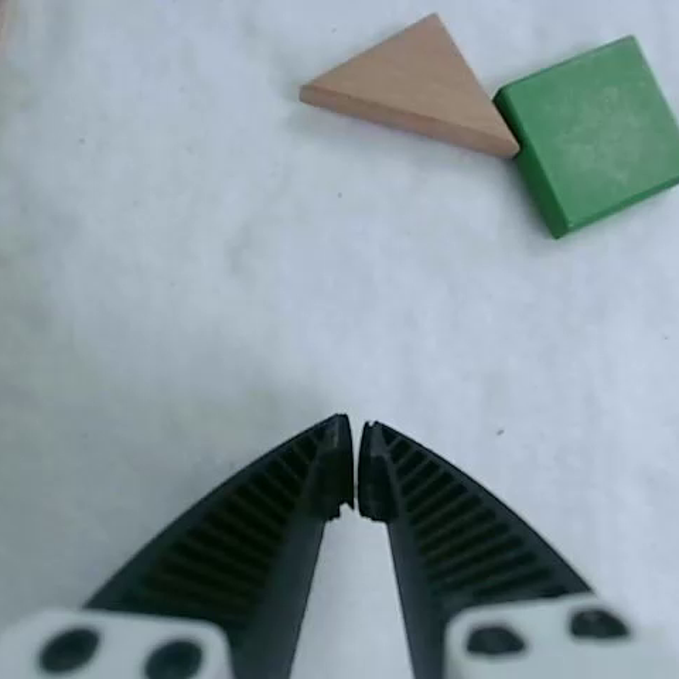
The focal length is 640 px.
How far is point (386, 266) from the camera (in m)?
0.14
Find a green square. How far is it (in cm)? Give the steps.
Position in the image: (590, 119)
Opposite edges: (520, 167), (665, 100)
Size in pixels = sqrt((665 - 520)**2 + (167 - 100)**2) = 160 px
Actual size ~ 3.6 cm
Depth = focal length * actual size / size in pixels = 640 * 3.6 / 160 = 14.4 cm
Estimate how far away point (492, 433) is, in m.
0.14
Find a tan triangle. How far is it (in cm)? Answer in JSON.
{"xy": [412, 84], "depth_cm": 13.5}
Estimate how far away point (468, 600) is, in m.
0.08
